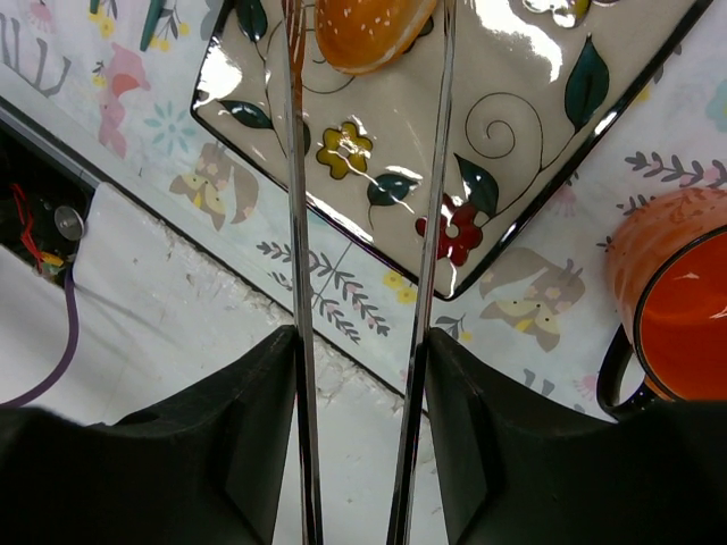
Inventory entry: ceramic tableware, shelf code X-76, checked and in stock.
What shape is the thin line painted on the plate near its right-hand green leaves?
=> It curls into a spiral.
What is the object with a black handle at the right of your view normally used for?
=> Holding drinks
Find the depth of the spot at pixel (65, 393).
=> 46.3 cm
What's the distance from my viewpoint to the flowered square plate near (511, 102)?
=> 23.7 cm
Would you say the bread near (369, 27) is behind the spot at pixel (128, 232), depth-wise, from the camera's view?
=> Nope
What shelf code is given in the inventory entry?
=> X-76
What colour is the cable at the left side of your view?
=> The cable is purple.
